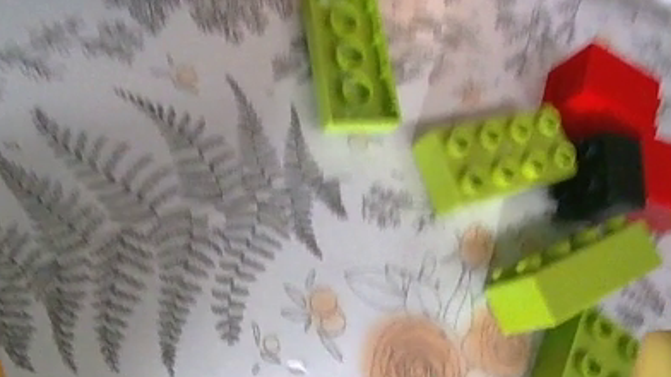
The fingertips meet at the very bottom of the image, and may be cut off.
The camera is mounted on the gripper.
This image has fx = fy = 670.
> Which way to the red lego near (601, 93) from the tool tip, left or right? Reply in plain English.
Right, as far as I can tell.
> Which way to the lime green brick near (557, 281) from the tool tip, left or right? Reply in plain English.
Right, as far as I can tell.
> Which way to the studs-up lime lego near (473, 161) from the tool tip, left or right? Reply in plain English.
Right, as far as I can tell.
> Which way to the lime green lego near (346, 41) from the tool tip, left or right? Reply in plain English.
Right, as far as I can tell.
